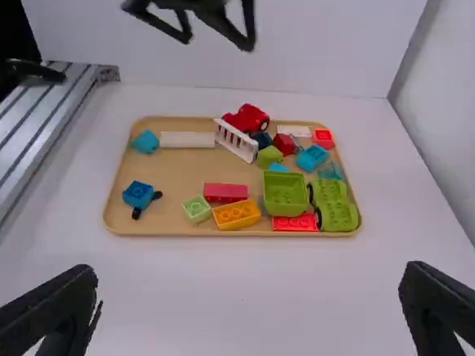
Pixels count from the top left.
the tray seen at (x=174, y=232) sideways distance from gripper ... 0.104 m left
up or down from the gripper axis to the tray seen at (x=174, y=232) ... down
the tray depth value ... 0.442 m
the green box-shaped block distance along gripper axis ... 0.350 m
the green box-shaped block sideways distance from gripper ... 0.054 m right
